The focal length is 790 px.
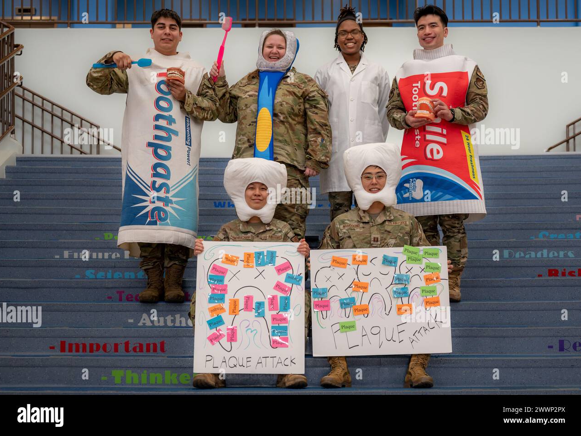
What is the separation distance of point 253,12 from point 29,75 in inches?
127

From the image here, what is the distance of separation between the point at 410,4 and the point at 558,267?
669cm

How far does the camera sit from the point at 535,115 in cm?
1071

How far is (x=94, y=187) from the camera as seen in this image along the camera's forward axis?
24.0ft

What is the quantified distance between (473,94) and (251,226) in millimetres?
1735

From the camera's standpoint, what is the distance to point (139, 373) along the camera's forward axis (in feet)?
14.0

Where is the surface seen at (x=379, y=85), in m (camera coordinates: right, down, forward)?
(0.62, -0.93, 5.47)

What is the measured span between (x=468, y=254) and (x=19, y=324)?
120 inches

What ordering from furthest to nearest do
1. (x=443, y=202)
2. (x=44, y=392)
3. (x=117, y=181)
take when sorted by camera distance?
(x=117, y=181)
(x=443, y=202)
(x=44, y=392)

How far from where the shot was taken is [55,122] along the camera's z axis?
10.8 m

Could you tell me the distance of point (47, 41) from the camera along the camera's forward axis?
10675mm

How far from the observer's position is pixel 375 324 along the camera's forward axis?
411 cm

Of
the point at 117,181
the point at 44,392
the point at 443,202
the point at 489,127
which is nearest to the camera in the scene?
the point at 44,392

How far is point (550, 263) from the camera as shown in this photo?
5319mm

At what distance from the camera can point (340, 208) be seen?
5.24m

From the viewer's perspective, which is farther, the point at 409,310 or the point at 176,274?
the point at 176,274

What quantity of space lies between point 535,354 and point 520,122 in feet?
22.3

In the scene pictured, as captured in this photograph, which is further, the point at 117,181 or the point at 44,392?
the point at 117,181

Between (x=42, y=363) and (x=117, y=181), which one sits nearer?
(x=42, y=363)

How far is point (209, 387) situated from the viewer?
12.9ft

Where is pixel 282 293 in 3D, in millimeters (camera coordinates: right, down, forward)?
(-40, 391, 4074)

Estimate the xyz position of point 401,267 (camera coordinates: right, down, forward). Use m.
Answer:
(0.59, 0.26, 4.16)

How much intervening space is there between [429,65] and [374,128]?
1.93 ft
